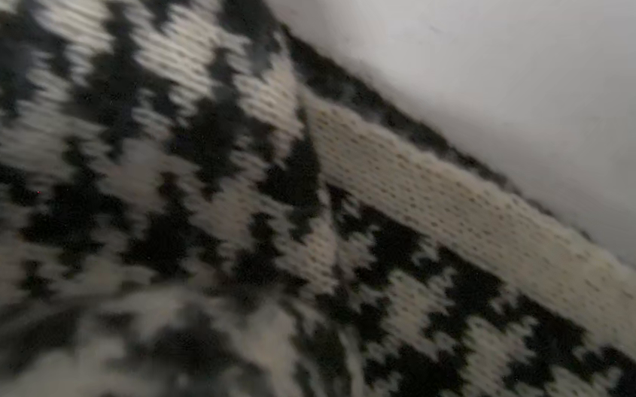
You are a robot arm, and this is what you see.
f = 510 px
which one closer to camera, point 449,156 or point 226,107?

From the camera's viewpoint, the closer of point 449,156 and point 226,107 is point 226,107.

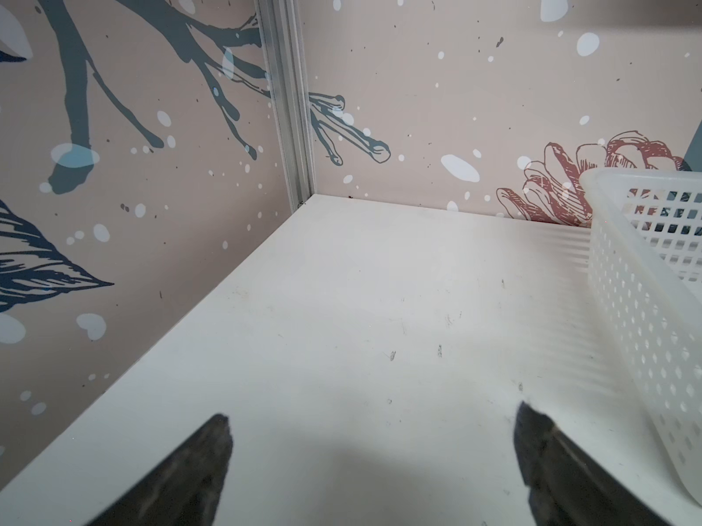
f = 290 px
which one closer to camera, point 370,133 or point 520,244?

From the camera's viewpoint, the closer of point 370,133 and point 520,244 is point 520,244.

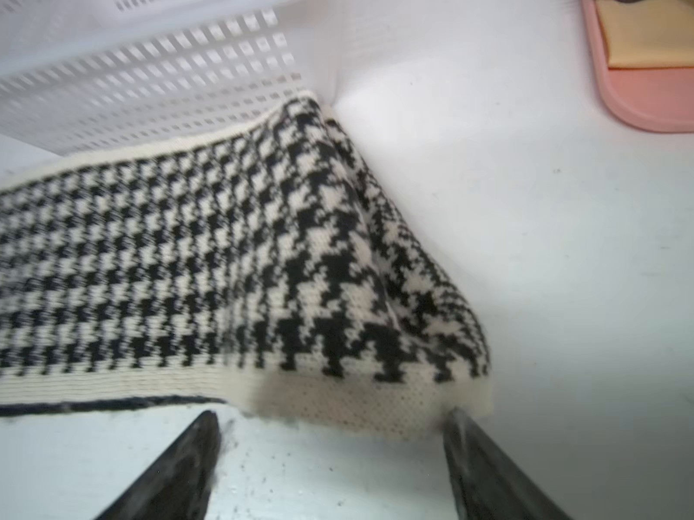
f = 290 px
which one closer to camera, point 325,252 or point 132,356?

From the camera's viewpoint, the closer of point 325,252 and point 132,356 is point 325,252.

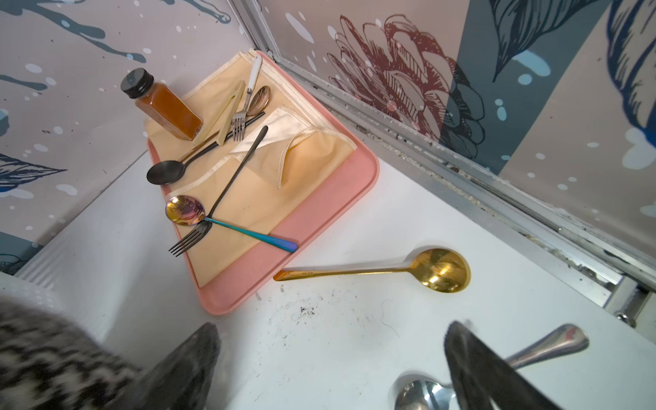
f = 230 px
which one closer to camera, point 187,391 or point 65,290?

From the camera's viewpoint, the closer of point 187,391 and point 65,290 is point 187,391.

